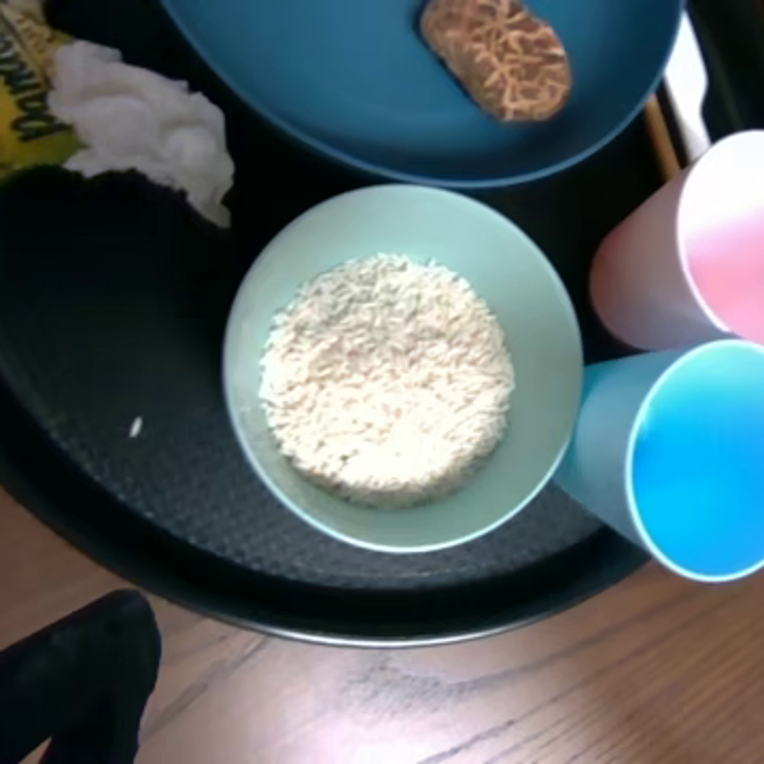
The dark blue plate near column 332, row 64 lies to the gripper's left.
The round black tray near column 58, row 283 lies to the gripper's left.
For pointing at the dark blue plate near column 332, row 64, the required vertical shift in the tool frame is up.
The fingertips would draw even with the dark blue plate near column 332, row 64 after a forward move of 22.0 cm.
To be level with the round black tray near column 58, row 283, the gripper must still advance 14.9 cm.
